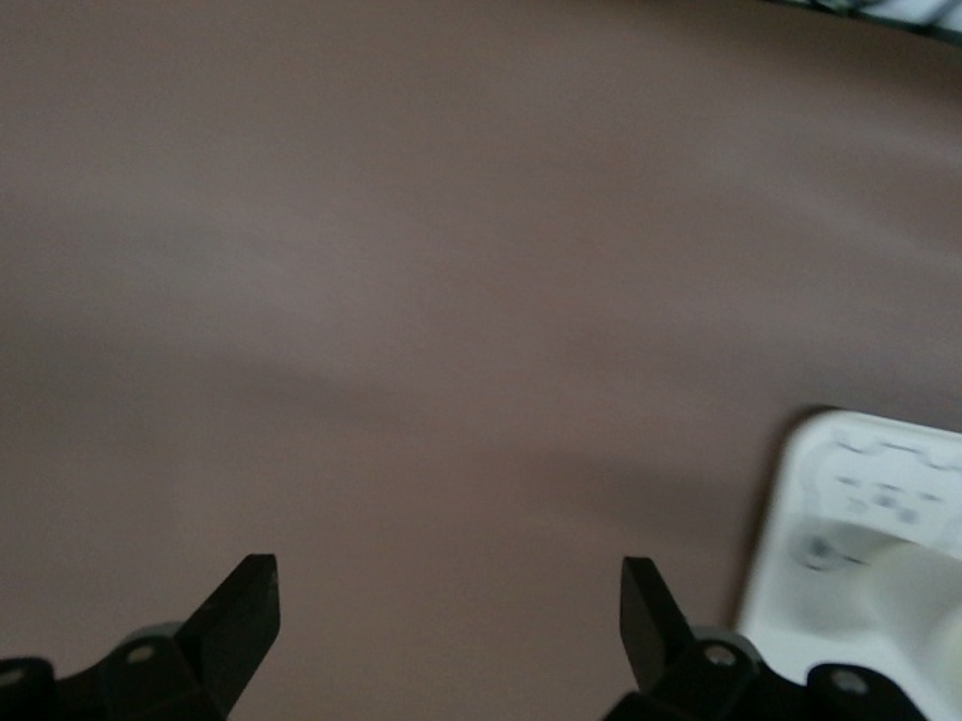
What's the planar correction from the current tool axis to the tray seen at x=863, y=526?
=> Go 245 millimeters right and 54 millimeters down.
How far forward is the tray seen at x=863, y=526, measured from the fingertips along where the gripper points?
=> Roughly 191 millimeters ahead of the tips.
